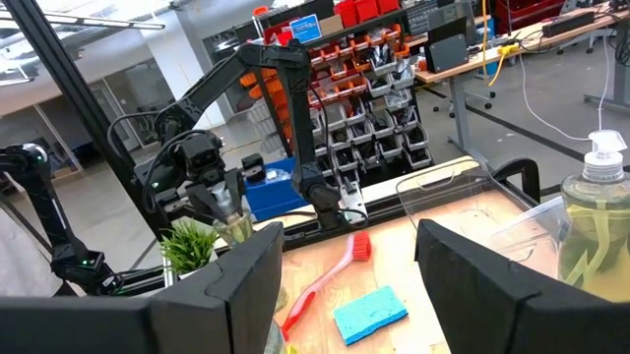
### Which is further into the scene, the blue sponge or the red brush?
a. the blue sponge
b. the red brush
b.

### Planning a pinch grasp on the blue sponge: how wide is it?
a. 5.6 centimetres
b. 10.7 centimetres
a.

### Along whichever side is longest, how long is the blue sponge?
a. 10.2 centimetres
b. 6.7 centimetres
a.

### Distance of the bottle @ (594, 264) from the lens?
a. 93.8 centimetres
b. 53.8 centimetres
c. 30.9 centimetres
c.

